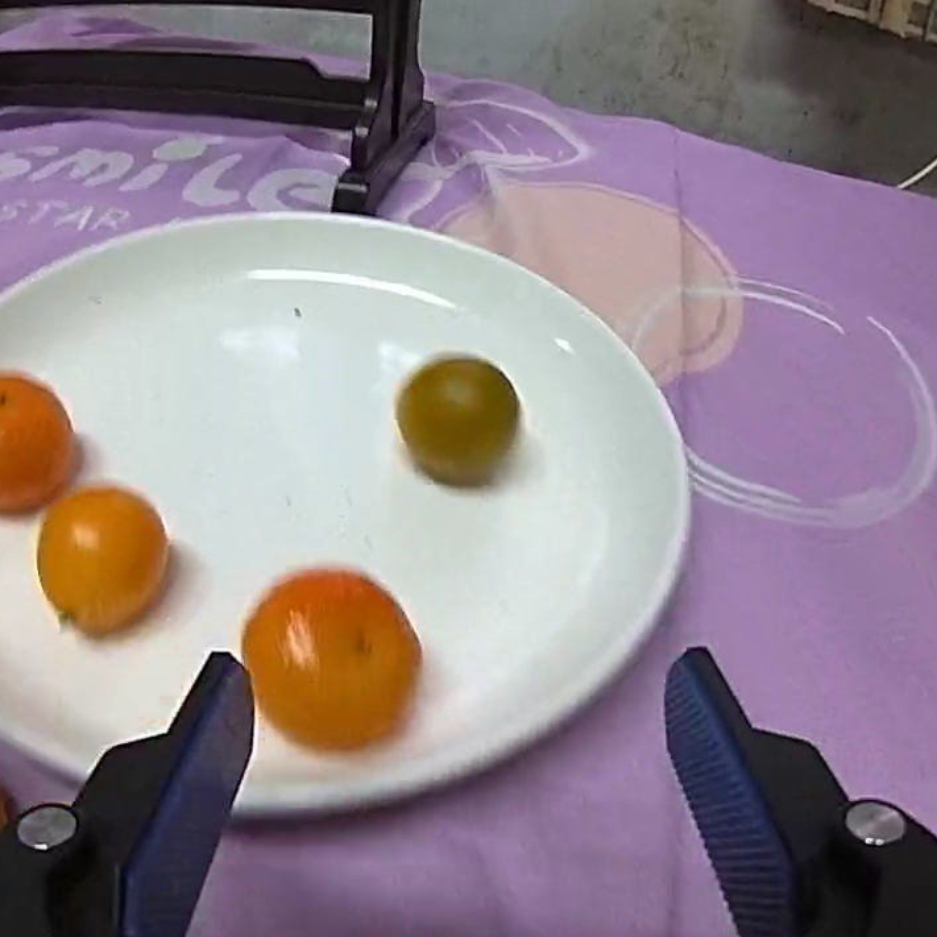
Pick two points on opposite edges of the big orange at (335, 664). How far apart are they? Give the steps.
True span ≈ 4.3 cm
Endpoints: (304, 571), (363, 747)
Apparent span = √((363 - 304)² + (747 - 571)²) = 186 px
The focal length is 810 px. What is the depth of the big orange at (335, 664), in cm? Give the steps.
Depth = focal length · true span / apparent span = 810 · 4.3 / 186 = 18.7 cm
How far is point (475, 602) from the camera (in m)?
0.232
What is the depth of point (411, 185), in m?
0.433
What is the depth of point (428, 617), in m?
0.226
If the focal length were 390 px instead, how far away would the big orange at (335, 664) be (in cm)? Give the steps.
Depth = focal length · true span / apparent span = 390 · 4.3 / 186 = 9.0 cm
